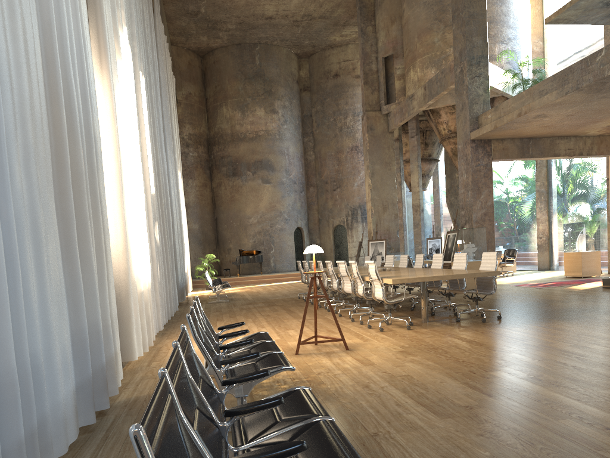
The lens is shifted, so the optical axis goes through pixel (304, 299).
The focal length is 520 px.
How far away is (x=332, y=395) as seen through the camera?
171 inches

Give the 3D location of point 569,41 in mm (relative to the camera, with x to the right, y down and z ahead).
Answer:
(11664, -11371, 23061)

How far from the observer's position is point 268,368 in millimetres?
3708

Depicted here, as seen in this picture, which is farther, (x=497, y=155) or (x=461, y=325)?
(x=497, y=155)

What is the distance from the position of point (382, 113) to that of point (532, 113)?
381 inches

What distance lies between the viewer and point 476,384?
14.4 ft

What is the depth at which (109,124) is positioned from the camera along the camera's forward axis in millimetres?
5866

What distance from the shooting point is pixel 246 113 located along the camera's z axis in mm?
25745

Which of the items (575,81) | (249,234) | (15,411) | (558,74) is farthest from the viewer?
(249,234)

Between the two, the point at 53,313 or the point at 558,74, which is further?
the point at 558,74

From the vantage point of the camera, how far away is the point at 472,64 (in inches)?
532

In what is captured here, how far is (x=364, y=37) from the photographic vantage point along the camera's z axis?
20035 mm

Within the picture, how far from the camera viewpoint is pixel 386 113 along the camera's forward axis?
2012cm

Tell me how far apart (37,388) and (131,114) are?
5506 millimetres

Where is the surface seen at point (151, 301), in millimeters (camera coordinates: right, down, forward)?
(-2200, 23, 7508)

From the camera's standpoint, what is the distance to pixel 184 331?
279cm

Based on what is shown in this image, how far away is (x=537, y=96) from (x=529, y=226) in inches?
1165

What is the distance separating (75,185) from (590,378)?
14.3ft

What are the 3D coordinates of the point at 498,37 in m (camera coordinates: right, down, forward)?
(6.08, -8.21, 16.42)

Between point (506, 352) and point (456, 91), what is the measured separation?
10.8 m

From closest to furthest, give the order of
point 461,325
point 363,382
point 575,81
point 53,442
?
point 53,442, point 363,382, point 461,325, point 575,81

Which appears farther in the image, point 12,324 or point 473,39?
point 473,39

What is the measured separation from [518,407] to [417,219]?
17.0 m
